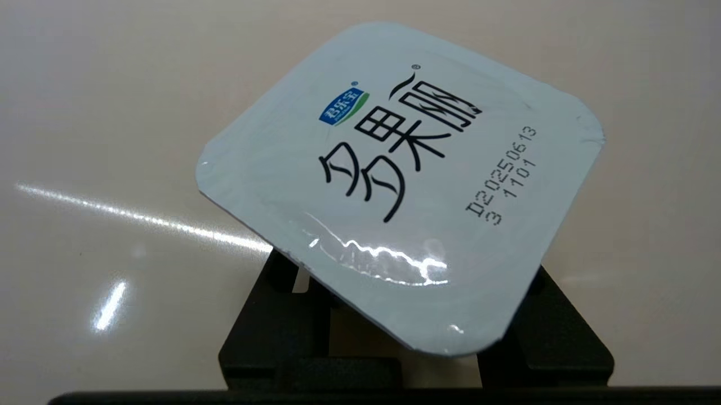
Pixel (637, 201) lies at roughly 128 millimetres from the camera.
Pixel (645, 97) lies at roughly 147 millimetres from the camera.
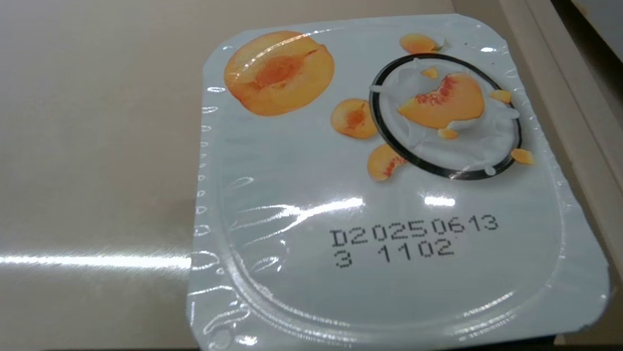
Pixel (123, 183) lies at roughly 120 millimetres from the camera.
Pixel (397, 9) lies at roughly 198 millimetres from the camera.
